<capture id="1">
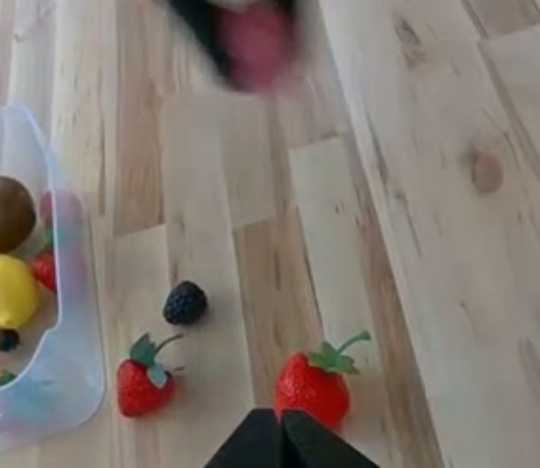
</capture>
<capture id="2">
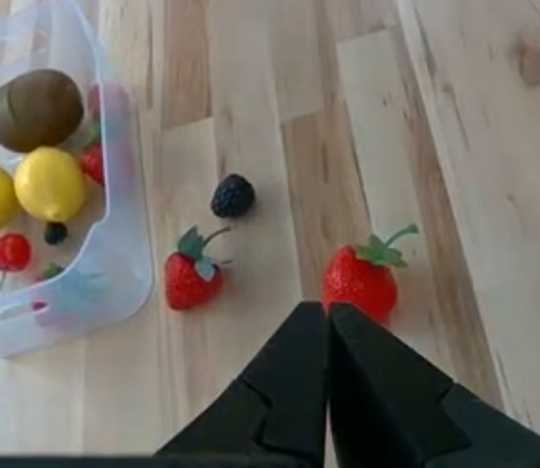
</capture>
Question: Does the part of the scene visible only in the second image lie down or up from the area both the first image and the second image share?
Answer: down

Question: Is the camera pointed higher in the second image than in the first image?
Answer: no

